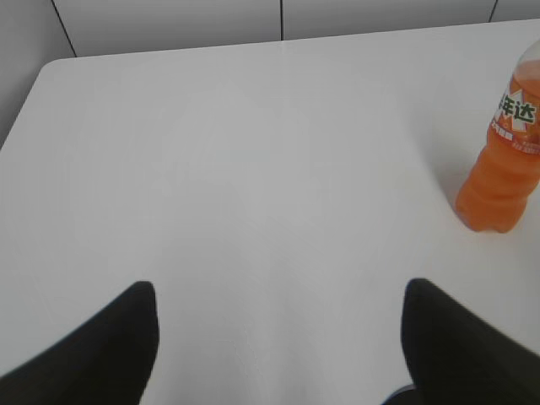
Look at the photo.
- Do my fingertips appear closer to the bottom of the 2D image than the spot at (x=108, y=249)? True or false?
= true
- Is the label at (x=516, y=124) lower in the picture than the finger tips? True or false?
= false
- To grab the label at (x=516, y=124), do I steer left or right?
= right
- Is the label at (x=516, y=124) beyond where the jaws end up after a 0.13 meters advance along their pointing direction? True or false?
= true
